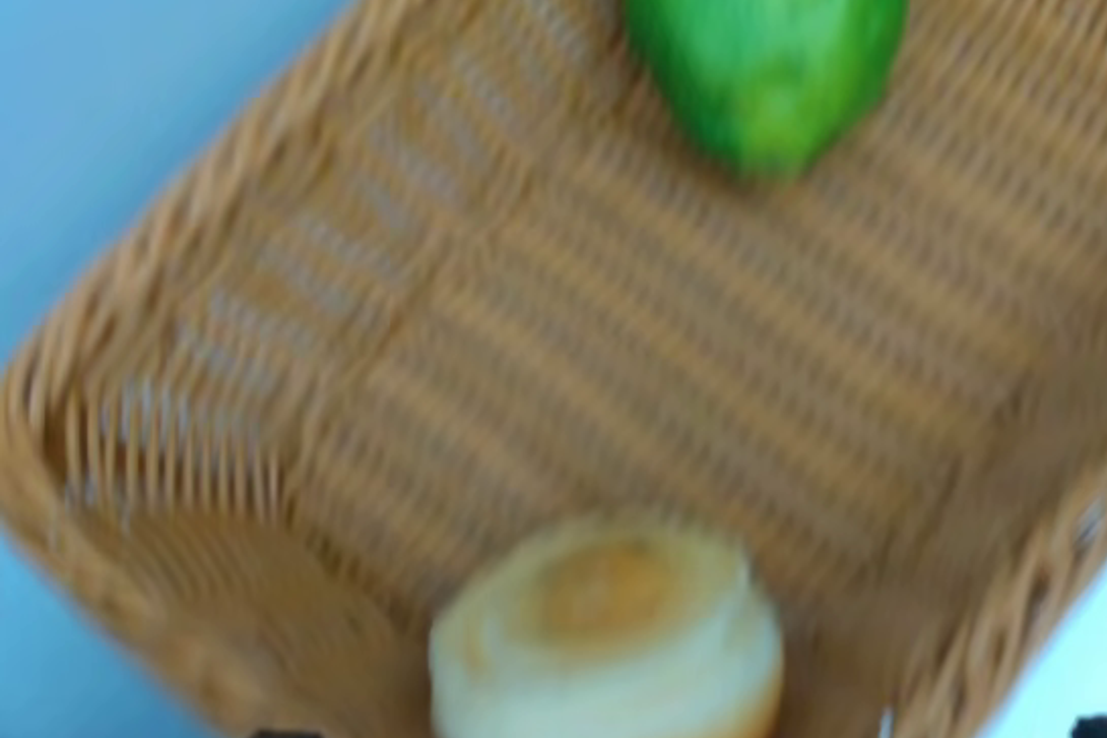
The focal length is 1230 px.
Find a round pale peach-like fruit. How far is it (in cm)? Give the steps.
Pixel: (608, 678)
Edge pixels: (431, 680), (783, 680)
Span in the image = 783 − 431 = 352 px
True span ≈ 6.9 cm
Depth = focal length × true span ÷ span in the image = 1230 × 6.9 ÷ 352 = 24.1 cm
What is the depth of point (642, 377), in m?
0.295
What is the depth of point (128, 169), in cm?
32.2
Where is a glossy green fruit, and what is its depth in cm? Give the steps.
Pixel: (766, 49)
Edge pixels: (655, 74), (888, 74)
Span in the image = 888 − 655 = 233 px
True span ≈ 4.9 cm
Depth = focal length × true span ÷ span in the image = 1230 × 4.9 ÷ 233 = 25.9 cm
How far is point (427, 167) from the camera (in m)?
0.288
